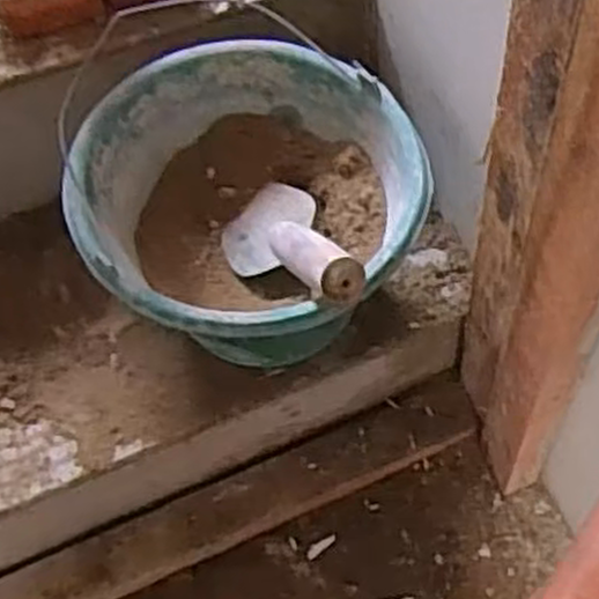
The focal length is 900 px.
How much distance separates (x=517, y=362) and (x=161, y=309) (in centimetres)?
27.9

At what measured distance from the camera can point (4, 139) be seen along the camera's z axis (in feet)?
2.671

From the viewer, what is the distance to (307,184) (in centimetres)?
79.2

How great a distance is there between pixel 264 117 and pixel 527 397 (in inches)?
13.18

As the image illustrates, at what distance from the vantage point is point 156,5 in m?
0.785

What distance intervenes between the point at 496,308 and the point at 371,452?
260 mm

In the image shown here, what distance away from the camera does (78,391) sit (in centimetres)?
81.1

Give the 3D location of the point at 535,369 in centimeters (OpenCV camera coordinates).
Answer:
(18.2, 5.4, 67.6)

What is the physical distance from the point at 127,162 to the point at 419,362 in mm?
323

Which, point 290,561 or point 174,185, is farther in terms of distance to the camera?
point 290,561

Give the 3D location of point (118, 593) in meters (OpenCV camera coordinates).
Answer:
(-0.167, 0.278, 0.879)

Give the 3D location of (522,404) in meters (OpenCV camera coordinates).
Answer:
(0.185, 0.087, 0.732)

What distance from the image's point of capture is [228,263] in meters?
0.785

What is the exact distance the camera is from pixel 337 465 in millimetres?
894

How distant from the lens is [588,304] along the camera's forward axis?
0.571 meters

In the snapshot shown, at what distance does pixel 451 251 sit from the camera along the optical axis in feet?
2.796

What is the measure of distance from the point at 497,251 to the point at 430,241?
21.0cm

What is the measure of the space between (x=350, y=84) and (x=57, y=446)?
0.389 m

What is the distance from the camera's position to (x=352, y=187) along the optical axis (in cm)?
77.4
